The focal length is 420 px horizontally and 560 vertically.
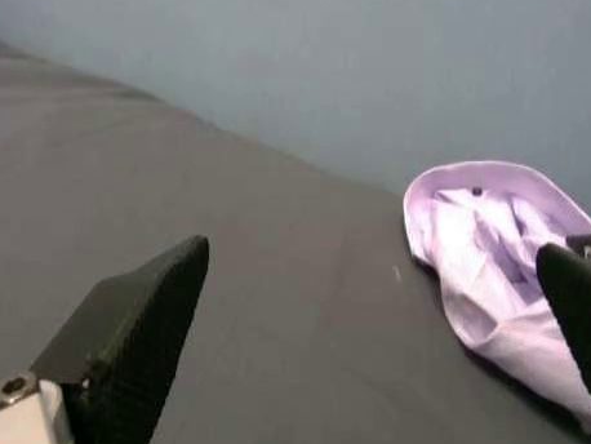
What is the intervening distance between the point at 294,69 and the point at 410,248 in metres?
0.344

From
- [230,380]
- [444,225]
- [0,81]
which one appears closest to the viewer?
[230,380]

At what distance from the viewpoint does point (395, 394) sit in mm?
329

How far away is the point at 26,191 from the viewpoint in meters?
0.421

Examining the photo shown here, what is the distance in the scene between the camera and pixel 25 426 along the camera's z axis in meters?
0.070

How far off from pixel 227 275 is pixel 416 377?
185 millimetres

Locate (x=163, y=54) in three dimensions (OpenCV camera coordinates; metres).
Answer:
(-0.241, -0.229, 0.809)

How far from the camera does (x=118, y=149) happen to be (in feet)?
1.789

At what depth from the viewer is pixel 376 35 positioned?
27.40 inches

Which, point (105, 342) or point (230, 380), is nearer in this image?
point (105, 342)

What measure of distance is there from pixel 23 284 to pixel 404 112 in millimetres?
570

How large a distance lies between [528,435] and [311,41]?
569mm

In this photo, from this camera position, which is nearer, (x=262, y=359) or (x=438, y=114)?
(x=262, y=359)

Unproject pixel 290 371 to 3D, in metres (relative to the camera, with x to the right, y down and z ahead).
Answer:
(-0.003, 0.088, 0.325)

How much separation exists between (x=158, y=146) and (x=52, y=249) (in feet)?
0.804

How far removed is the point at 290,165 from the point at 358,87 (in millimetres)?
162

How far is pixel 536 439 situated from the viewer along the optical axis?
32.1cm

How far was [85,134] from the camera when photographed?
0.555 metres

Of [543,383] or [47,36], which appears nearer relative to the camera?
[543,383]

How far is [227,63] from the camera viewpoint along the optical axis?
2.554ft

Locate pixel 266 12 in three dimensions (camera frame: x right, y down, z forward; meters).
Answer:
(-0.048, -0.268, 0.740)

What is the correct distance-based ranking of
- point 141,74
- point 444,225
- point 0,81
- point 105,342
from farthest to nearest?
point 141,74 → point 0,81 → point 444,225 → point 105,342

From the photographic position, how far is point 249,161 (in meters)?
0.643
